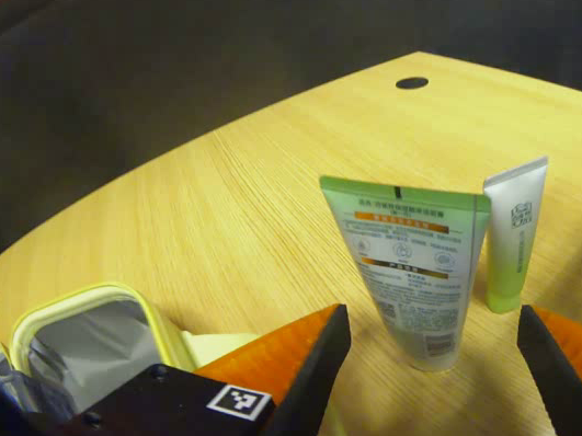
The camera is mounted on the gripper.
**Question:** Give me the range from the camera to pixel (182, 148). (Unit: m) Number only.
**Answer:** 0.518

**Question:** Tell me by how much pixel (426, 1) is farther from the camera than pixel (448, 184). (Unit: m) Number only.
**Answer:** 0.195

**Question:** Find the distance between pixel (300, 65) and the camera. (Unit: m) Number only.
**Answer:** 0.527

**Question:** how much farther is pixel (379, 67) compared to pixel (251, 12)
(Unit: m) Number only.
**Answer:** 0.142

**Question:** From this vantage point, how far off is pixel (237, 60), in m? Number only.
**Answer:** 0.477

